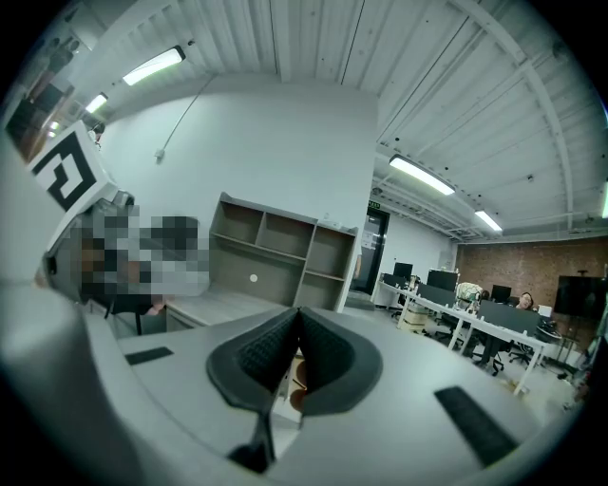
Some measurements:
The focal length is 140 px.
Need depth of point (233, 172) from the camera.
0.9 m
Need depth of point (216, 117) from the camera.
1.0 m
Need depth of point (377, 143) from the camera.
1.7 m
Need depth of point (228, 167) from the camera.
0.9 m
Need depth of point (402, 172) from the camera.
2.1 m
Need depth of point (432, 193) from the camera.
2.2 m
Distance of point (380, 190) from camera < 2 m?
no
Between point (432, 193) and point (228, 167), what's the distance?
3.5 m
